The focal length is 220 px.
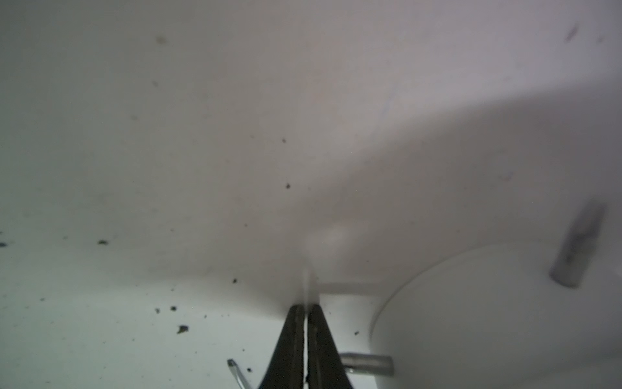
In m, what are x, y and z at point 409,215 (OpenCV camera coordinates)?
(0.035, 0.008, 0.075)

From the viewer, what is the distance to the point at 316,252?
8.1cm

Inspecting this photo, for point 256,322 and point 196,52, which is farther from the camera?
point 256,322

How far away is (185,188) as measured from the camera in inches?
2.63

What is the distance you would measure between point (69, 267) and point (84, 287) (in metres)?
0.010

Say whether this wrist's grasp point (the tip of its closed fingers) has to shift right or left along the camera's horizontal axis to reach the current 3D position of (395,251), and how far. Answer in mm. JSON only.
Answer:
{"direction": "right", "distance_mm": 33}

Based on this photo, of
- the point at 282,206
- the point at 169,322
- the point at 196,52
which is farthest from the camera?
the point at 169,322

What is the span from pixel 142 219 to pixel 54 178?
0.024 meters

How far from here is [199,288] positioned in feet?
0.284

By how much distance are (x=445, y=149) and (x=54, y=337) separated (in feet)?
0.567

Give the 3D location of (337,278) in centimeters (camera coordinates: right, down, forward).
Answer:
(1.2, 3.2, 8.7)

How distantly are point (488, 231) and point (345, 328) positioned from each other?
7.1 centimetres

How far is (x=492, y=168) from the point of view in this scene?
68 mm

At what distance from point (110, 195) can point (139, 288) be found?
1.56 inches

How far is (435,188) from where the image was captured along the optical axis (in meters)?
0.070

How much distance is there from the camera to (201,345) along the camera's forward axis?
0.104m

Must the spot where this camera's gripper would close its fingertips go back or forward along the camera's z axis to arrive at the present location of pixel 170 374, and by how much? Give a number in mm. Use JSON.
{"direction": "forward", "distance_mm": 20}

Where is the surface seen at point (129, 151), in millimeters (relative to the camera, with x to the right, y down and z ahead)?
(-50, -11, 61)

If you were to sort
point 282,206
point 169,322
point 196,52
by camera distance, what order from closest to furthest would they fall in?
point 196,52
point 282,206
point 169,322

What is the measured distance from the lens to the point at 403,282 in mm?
90

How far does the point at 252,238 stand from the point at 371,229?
42mm

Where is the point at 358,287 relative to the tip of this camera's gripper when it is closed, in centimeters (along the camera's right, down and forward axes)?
(2.1, -1.3, -0.5)

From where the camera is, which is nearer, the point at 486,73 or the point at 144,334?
the point at 486,73

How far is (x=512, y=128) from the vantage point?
0.062m

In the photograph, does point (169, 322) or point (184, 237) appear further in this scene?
point (169, 322)

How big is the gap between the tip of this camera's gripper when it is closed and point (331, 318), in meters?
0.012

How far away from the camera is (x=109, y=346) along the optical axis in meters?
0.102
